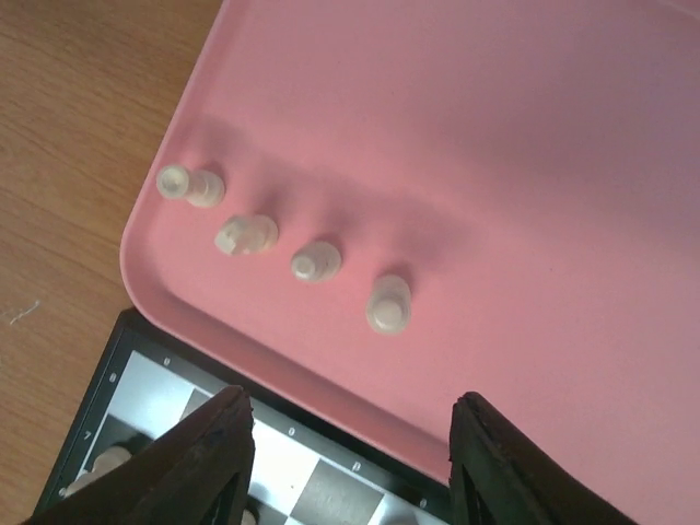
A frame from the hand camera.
> Is the pink tray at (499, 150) on the left or right of the gripper as seen in the photo?
Right.
> Find the depth of the pink tray. Roughly is fine.
0.18m.
